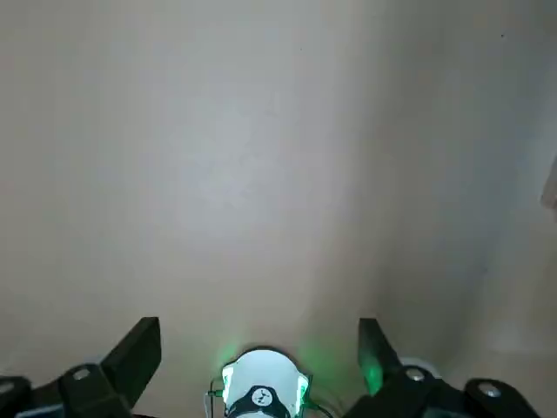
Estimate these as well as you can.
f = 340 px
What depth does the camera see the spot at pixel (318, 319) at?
The spot at pixel (318, 319) has a depth from the camera of 68.8 centimeters.
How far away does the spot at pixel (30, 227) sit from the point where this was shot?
From the viewpoint of this photo, the spot at pixel (30, 227) is 65.9 centimeters away.
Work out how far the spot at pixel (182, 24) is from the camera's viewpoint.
The depth at the spot at pixel (182, 24) is 52.3 centimeters.
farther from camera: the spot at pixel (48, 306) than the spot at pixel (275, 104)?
yes
